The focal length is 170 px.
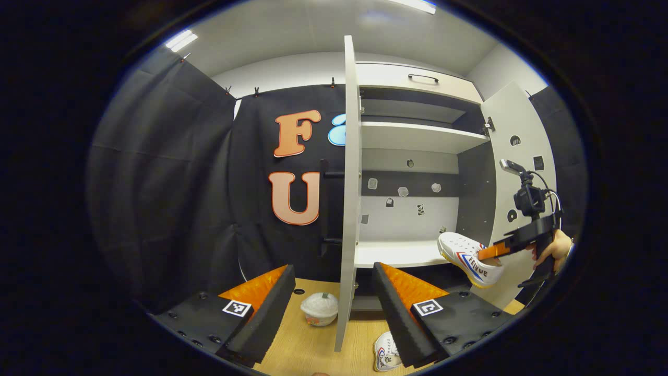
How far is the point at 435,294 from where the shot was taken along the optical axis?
74 millimetres

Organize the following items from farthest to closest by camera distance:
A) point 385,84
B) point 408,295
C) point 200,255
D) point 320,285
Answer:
point 320,285 > point 200,255 > point 385,84 > point 408,295

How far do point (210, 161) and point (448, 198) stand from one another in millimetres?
1192

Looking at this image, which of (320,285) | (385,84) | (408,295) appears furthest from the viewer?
(320,285)

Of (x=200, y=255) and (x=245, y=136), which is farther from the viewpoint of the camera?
(x=245, y=136)

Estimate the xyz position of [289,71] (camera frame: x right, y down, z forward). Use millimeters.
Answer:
(-336, -1016, 940)

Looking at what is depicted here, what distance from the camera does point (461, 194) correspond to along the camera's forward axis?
58.5 centimetres

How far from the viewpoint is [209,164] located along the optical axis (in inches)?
26.99

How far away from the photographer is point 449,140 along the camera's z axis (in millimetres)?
461

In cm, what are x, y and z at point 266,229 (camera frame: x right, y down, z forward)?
(-37.5, 25.6, 85.5)

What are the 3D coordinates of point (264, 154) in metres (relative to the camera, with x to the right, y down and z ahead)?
(-0.373, -0.210, 0.829)

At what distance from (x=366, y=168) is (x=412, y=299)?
655 mm

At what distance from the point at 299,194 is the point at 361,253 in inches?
18.16

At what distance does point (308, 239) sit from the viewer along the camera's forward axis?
2.752ft

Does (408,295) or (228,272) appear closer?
(408,295)

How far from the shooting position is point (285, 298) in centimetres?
10.2

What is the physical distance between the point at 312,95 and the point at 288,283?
1.010 m

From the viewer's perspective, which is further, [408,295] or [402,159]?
[402,159]

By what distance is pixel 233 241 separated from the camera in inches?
30.48

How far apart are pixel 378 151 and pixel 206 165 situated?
851 mm

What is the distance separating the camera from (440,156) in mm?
644

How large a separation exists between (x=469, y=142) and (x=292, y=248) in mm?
1007

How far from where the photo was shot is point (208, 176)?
26.82 inches
